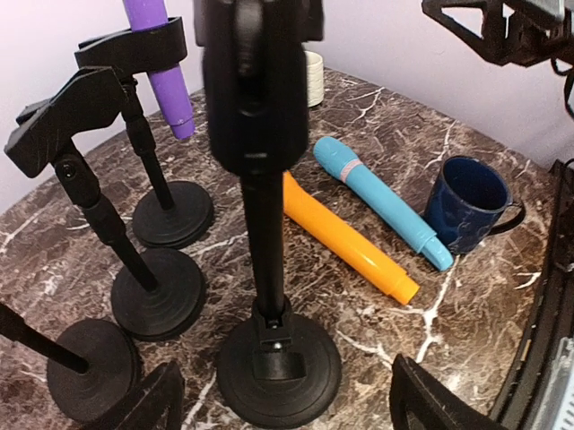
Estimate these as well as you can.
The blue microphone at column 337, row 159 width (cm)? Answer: 3.0
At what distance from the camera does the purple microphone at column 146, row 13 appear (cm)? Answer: 19.4
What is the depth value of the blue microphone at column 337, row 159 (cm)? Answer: 38.6
